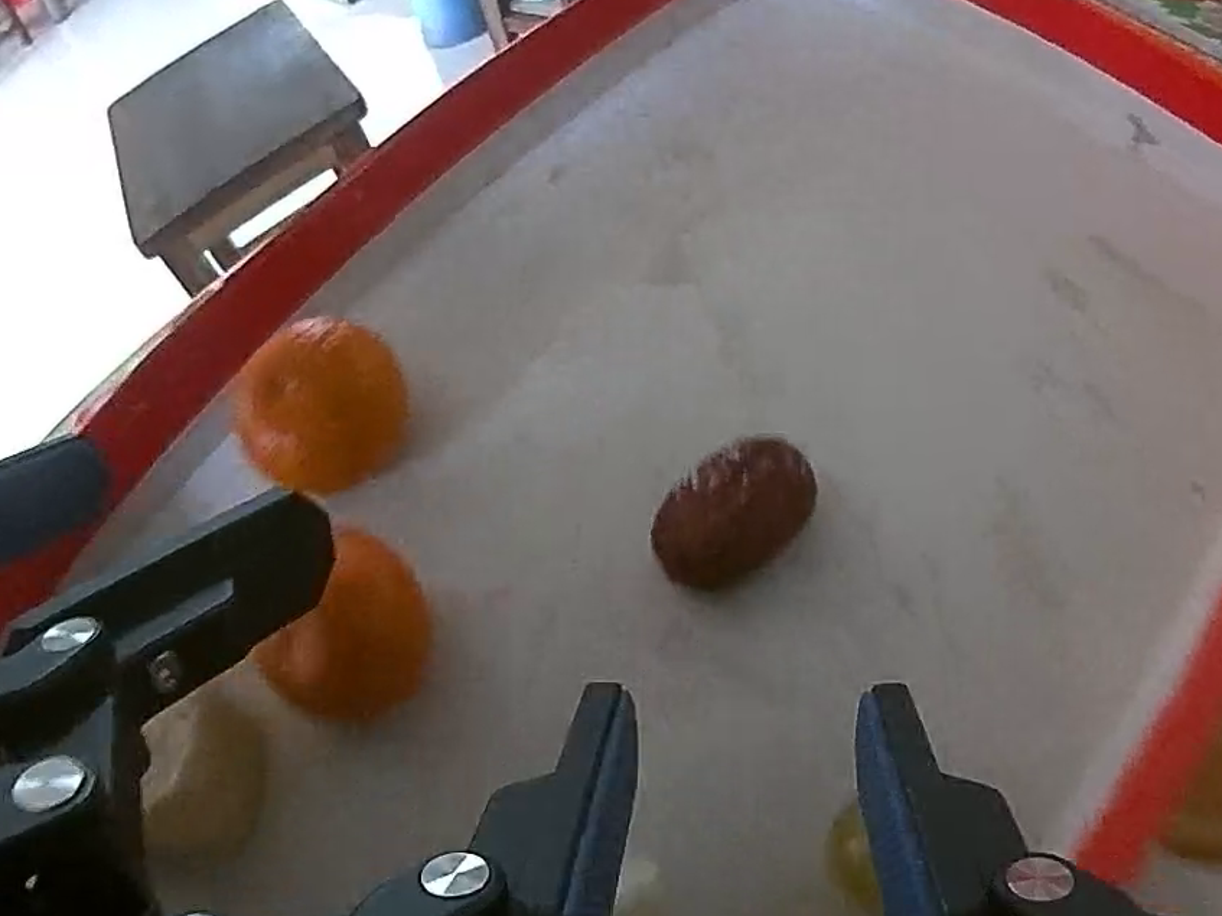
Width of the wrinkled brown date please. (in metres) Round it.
0.02 meters

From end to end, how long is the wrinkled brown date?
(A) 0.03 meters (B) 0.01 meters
A

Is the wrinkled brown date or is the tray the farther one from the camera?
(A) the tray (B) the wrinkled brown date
A

